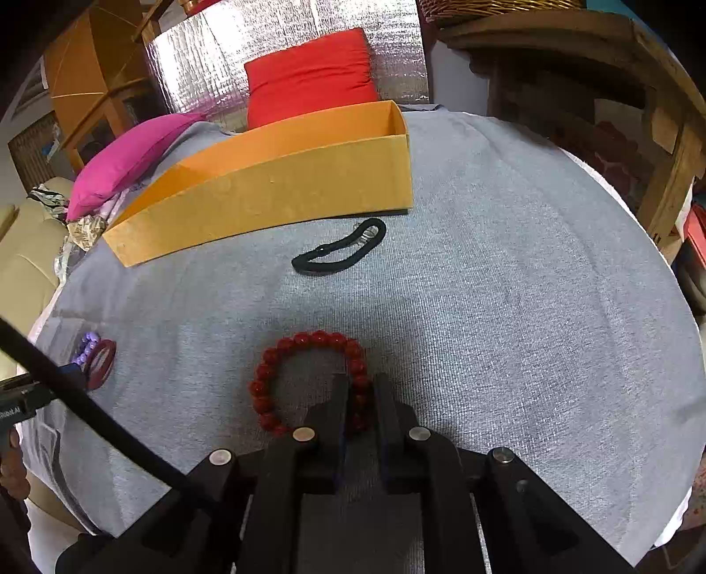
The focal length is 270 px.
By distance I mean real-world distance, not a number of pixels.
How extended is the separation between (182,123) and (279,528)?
848mm

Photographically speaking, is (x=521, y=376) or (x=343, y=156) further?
(x=343, y=156)

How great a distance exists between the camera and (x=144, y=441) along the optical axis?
4.63 inches

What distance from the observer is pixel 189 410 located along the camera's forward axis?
0.422 feet

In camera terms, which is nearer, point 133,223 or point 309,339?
point 309,339

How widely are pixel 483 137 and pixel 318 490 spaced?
0.397 m

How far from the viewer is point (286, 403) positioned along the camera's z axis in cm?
12.5

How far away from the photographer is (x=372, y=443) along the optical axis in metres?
0.109

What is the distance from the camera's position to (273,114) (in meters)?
0.603

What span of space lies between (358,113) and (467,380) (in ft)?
1.124

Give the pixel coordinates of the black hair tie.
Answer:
(340, 251)

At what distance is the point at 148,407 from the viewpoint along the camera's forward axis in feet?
0.435

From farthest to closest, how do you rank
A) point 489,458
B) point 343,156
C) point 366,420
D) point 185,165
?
point 185,165 > point 343,156 > point 366,420 > point 489,458

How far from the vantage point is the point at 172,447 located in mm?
115

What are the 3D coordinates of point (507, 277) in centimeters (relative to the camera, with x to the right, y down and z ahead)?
(9.3, -2.1, 14.9)

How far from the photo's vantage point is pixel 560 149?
0.287 meters

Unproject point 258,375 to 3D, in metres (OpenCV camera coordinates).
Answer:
(-0.051, 0.033, 0.132)

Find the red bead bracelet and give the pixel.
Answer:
(309, 382)

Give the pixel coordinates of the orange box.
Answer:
[274, 194]

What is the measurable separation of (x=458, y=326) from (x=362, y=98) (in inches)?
29.46

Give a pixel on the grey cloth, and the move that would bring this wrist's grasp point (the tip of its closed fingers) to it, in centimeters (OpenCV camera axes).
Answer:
[508, 309], offset (8.4, -3.8, 0.7)
